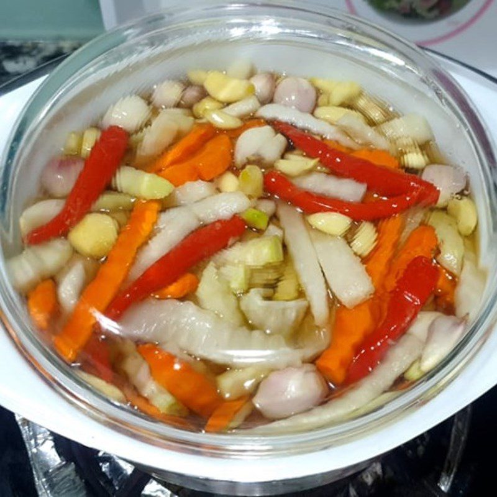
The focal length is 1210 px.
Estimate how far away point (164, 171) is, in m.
0.49
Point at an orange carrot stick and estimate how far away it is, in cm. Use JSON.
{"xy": [361, 312], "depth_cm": 45.7}
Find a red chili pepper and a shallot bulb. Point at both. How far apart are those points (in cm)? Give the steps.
Red chili pepper: pixel (358, 166), depth: about 48.8 cm
Shallot bulb: pixel (290, 392), depth: about 44.1 cm
Gap across the image: about 9.0 cm
Depth gap = 48.8 - 44.1 = 4.7 cm
Straight-line distance = sqrt(gap across the image^2 + depth gap^2) = sqrt(9.0^2 + 4.7^2) = 10.2 cm
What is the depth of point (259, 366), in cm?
44.8
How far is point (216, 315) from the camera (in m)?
0.45
